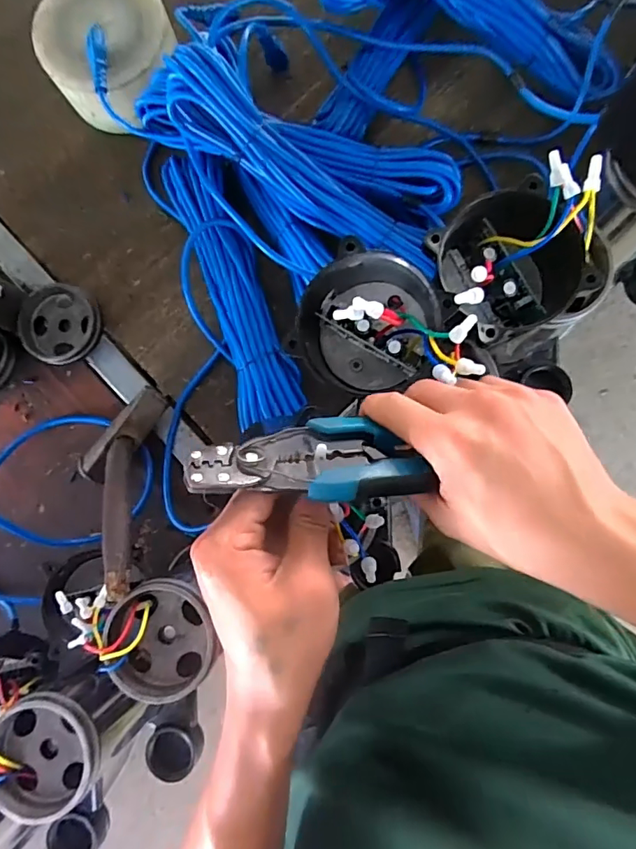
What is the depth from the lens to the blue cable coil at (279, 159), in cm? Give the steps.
Edge pixels: (138, 101), (423, 231)
Physical span across the view ~ 33.3 cm
Span in pixels = sqrt((423 - 138)**2 + (231 - 101)**2) = 313 px
Focal length ~ 490 px
Depth = focal length * physical span / span in pixels = 490 * 33.3 / 313 = 52.1 cm
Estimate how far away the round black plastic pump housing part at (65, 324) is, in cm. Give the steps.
Edge pixels: (17, 324), (102, 324)
Physical span across the view ~ 10.0 cm
Span in pixels = 102 - 17 = 85 px
Depth = focal length * physical span / span in pixels = 490 * 10.0 / 85 = 57.6 cm
